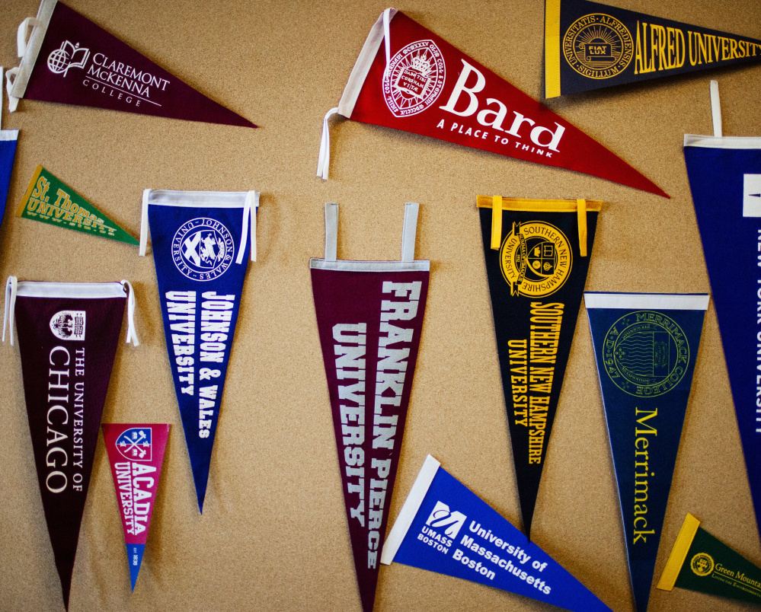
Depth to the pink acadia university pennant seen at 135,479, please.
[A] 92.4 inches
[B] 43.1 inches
[B] 43.1 inches
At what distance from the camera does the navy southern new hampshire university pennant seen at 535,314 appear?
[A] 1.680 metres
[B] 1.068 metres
[B] 1.068 metres
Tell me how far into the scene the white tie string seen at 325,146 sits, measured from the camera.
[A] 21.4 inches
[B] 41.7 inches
[B] 41.7 inches
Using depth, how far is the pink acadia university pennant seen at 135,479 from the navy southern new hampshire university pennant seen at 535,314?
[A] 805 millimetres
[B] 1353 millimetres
[A] 805 millimetres
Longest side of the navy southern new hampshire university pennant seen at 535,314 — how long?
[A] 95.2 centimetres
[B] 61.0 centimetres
[B] 61.0 centimetres
